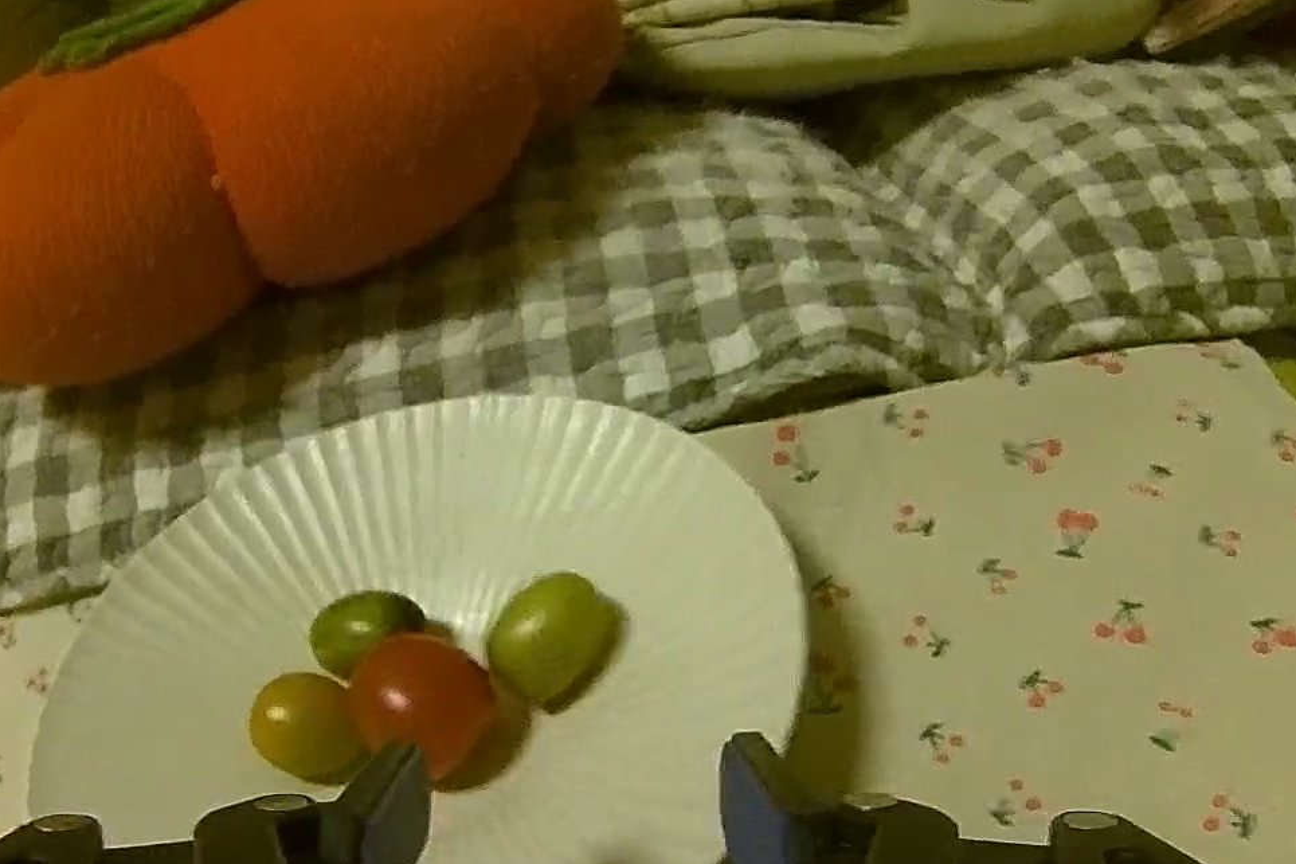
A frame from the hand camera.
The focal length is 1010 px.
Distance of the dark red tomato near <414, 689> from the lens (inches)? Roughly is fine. 10 in.
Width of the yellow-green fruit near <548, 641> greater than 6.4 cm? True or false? False.
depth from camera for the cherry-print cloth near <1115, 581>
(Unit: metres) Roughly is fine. 0.25 m.
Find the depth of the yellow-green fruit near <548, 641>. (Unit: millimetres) 263 mm.
